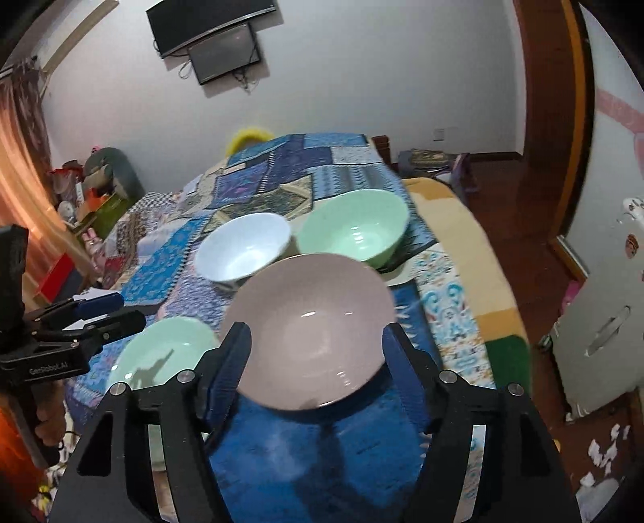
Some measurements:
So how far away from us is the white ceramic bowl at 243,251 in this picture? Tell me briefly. 389 millimeters.
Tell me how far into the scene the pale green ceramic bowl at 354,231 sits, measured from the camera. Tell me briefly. It's roughly 358 millimeters from the lens.
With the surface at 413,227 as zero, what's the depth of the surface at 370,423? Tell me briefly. Something like -128 millimeters.
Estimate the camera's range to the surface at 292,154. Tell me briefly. Close to 691 millimeters.
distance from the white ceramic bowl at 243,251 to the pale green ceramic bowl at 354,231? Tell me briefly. That's roughly 177 millimeters.
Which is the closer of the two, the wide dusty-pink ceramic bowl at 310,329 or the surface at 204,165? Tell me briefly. It's the wide dusty-pink ceramic bowl at 310,329.
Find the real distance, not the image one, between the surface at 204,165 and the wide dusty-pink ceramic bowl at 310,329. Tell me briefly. About 1633 millimeters apart.
